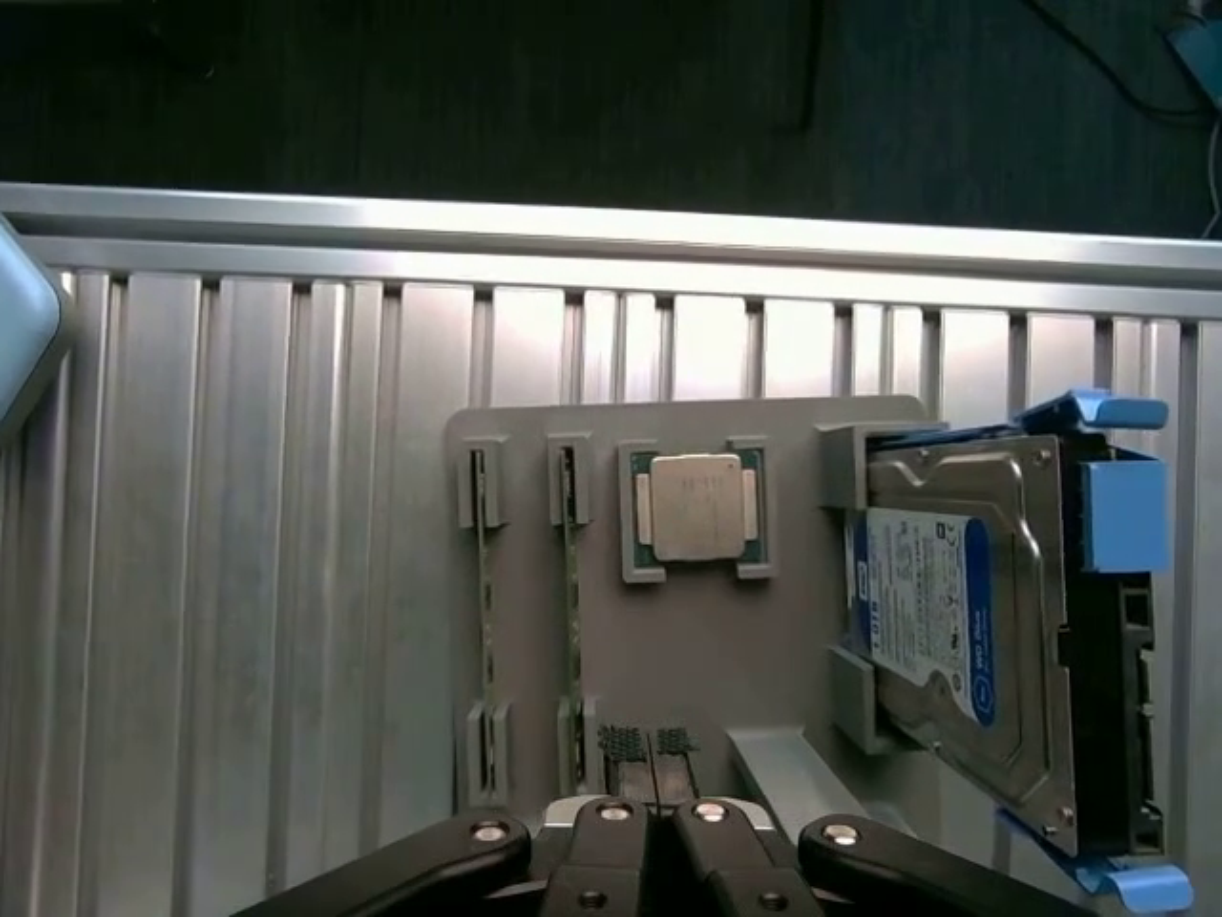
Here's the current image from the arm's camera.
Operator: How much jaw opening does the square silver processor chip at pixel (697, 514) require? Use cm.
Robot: 3.8
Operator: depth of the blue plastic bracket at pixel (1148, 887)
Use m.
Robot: 0.165
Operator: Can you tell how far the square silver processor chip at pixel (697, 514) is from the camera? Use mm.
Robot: 307
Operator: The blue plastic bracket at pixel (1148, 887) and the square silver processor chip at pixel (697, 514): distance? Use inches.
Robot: 7.1
